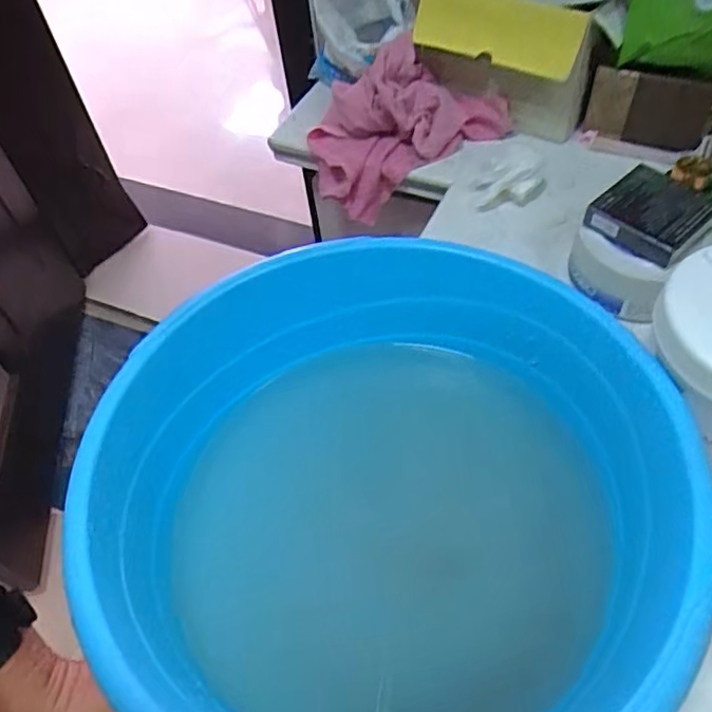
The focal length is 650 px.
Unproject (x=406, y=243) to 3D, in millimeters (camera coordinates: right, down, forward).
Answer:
(32, -71, 410)

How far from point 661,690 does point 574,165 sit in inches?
19.08

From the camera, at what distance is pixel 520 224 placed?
60.2 cm

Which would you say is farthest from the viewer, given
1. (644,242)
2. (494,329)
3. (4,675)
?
(644,242)

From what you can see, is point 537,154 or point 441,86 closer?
point 537,154

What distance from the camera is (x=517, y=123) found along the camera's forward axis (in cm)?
65.8

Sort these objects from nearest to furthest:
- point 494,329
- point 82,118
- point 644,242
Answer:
1. point 494,329
2. point 644,242
3. point 82,118

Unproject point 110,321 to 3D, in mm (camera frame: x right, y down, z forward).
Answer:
(-630, -88, 1664)

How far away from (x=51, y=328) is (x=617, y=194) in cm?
133.0

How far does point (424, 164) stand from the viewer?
669 mm

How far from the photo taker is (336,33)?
2.321 ft

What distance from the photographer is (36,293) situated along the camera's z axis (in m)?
1.48

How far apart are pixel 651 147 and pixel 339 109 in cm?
30.3

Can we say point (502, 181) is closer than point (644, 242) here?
No

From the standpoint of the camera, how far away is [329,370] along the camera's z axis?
18.26 inches

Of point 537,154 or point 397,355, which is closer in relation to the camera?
point 397,355

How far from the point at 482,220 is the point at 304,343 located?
9.82 inches

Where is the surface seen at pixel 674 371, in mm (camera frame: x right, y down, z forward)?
(168, 8, 342)

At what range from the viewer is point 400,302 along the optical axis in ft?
1.44

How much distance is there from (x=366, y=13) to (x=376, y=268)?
38.4 cm

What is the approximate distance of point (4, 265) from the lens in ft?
4.59

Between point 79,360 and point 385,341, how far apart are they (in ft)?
4.44

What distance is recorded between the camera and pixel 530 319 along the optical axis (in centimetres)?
40.0
